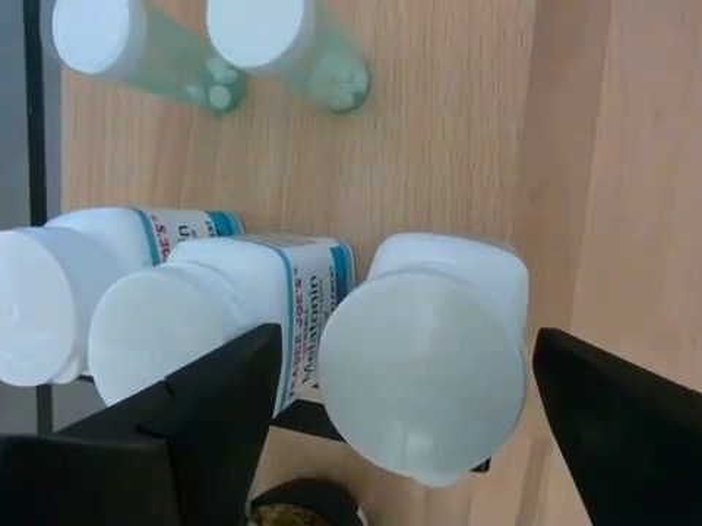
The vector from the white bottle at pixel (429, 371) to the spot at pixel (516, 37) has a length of 119 mm.
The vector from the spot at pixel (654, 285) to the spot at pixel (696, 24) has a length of 147 mm.
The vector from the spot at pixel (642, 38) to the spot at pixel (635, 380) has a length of 267 mm.
